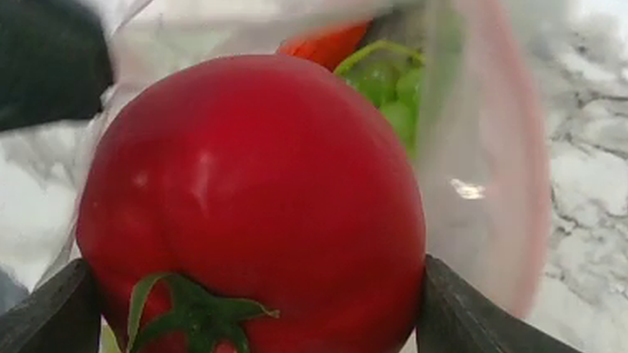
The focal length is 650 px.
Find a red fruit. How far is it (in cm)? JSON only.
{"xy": [254, 194], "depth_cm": 11.4}
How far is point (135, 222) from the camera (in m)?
0.12
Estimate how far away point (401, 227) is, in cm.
12.8
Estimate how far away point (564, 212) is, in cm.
34.1
